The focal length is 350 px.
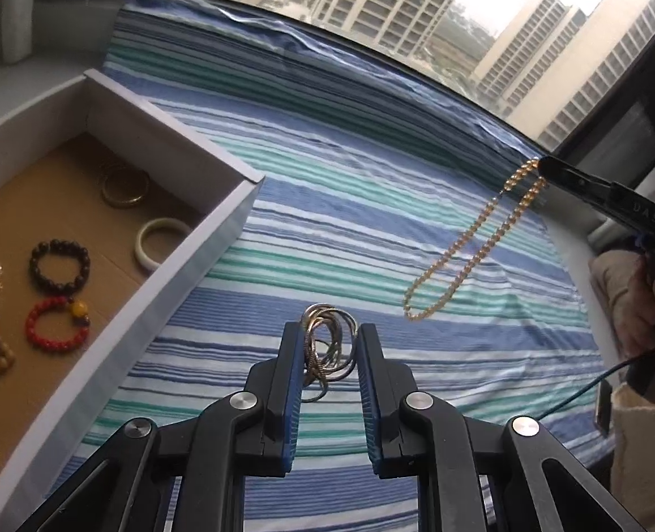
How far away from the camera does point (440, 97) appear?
0.726 metres

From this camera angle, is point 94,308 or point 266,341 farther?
point 266,341

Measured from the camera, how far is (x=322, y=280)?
46.5 centimetres

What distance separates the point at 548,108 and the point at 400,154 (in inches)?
24.67

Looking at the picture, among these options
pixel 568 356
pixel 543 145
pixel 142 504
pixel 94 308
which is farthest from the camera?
pixel 543 145

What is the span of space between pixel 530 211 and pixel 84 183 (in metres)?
1.099

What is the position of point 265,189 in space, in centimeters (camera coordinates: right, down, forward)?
(-9.3, -11.4, 50.9)

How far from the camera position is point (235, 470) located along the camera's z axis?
6.4 centimetres

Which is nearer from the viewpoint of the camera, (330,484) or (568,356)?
(330,484)

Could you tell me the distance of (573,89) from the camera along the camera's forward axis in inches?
32.19

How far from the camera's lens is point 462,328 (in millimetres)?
529

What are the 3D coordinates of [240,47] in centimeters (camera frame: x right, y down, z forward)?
(-16.4, -40.8, 54.9)

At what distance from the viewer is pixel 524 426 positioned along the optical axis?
0.066 metres

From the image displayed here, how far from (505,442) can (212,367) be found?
0.325m

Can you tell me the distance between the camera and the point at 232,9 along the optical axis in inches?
22.17

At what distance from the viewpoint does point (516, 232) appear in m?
0.802

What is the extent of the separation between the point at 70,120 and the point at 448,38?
859mm

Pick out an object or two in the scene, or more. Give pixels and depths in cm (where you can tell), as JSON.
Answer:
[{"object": "striped cloth", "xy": [331, 187], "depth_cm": 57.7}, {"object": "white box", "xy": [195, 261]}, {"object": "gold bead necklace", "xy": [467, 249]}]
